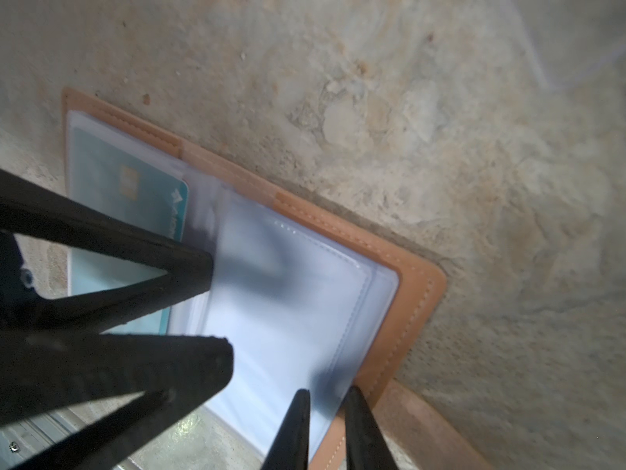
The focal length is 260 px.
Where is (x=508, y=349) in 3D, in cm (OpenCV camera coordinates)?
(5.7, 3.1, 7.3)

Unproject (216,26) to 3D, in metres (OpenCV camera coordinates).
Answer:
(-0.031, -0.063, 0.091)

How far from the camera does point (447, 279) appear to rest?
7.6 centimetres

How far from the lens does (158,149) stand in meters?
0.110

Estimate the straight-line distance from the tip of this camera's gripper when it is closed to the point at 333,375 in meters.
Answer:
0.010

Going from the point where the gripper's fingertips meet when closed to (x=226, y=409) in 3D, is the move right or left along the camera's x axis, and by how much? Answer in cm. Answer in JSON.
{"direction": "left", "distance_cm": 4.5}

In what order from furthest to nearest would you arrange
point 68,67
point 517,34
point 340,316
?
point 68,67 > point 340,316 > point 517,34

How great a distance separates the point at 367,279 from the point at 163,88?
0.329 ft

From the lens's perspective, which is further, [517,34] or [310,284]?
[310,284]

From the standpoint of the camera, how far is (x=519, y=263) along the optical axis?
6.8 centimetres

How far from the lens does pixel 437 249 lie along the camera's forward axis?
0.076 metres

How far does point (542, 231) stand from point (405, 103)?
0.048m

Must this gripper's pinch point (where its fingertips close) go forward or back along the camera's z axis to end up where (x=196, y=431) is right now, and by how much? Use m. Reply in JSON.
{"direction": "forward", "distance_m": 0.050}

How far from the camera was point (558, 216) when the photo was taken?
6.3cm

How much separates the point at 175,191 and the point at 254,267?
0.141 feet

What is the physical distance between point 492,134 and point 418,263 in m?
0.037

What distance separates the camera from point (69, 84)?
12.5cm

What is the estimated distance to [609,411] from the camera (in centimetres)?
6.5

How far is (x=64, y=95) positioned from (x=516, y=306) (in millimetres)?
193

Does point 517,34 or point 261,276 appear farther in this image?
point 261,276

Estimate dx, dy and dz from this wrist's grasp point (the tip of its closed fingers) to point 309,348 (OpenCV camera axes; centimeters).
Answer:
(-0.4, -1.6, 0.8)

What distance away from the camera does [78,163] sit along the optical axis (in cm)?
12.8

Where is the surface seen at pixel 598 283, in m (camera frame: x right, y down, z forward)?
(0.072, 0.011, 0.062)

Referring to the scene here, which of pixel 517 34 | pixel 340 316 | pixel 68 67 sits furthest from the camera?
pixel 68 67

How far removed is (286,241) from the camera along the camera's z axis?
3.72 inches
